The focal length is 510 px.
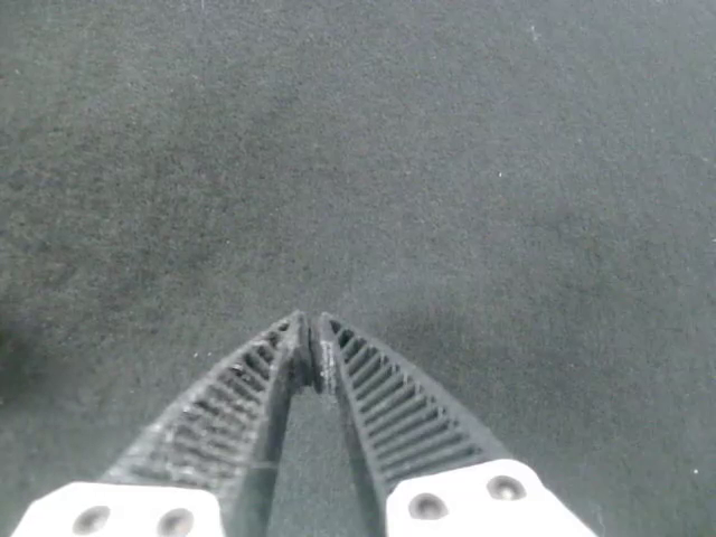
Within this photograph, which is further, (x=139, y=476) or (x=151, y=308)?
(x=151, y=308)

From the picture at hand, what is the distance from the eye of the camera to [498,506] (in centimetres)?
7.3

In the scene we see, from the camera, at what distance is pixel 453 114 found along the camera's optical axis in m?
0.226

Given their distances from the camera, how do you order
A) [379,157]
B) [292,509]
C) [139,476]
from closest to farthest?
1. [139,476]
2. [292,509]
3. [379,157]

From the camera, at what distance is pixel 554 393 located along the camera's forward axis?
18.6 centimetres

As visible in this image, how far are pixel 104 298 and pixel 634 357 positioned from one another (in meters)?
0.196

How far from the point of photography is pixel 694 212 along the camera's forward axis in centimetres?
22.6

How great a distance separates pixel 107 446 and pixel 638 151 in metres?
0.246

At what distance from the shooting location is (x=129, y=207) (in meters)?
0.189

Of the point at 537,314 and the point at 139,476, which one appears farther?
the point at 537,314

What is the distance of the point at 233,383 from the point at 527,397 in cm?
12.1

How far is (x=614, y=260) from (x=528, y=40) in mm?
117

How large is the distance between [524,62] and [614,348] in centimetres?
13.9

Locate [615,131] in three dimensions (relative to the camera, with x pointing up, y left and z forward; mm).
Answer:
(60, -122, 237)

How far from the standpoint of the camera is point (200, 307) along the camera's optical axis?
179 millimetres

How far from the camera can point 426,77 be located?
0.762 ft

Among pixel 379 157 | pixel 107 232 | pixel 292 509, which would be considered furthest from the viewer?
pixel 379 157

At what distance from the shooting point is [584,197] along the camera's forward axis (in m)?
0.220

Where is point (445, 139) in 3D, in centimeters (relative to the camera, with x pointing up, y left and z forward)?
(5.3, -4.1, 22.1)

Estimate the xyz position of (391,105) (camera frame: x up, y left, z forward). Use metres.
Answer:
(0.068, -0.017, 0.223)

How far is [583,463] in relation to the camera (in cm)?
17.8

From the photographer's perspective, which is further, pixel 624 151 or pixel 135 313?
pixel 624 151

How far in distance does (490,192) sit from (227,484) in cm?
16.9
